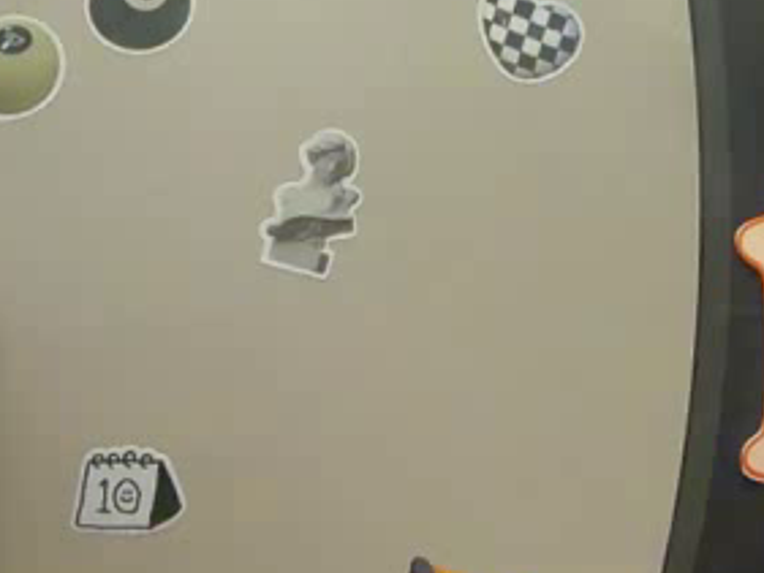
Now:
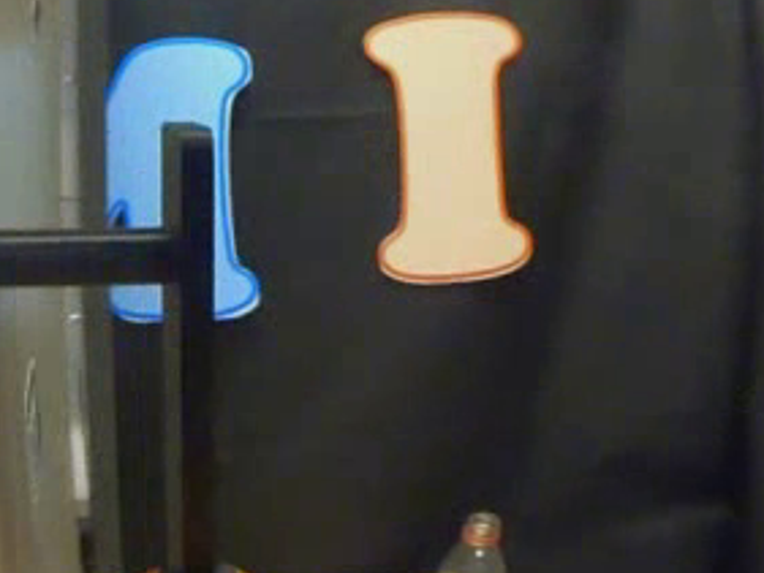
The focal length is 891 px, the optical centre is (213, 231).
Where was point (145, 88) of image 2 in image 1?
hidden
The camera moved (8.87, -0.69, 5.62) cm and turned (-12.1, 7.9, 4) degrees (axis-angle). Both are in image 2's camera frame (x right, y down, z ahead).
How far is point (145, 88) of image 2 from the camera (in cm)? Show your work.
In image 1: hidden, so can't triangulate
Depth by eye ≈ 84.0 cm
